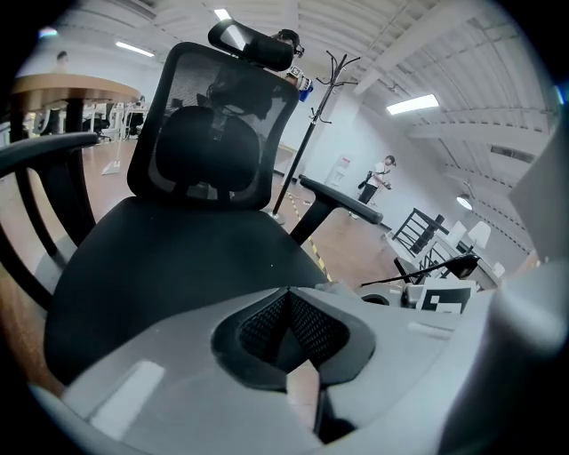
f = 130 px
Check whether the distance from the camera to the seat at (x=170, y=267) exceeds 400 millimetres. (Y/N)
N
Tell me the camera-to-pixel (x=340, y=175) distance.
3163 millimetres
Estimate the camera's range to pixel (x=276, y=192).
2198 millimetres
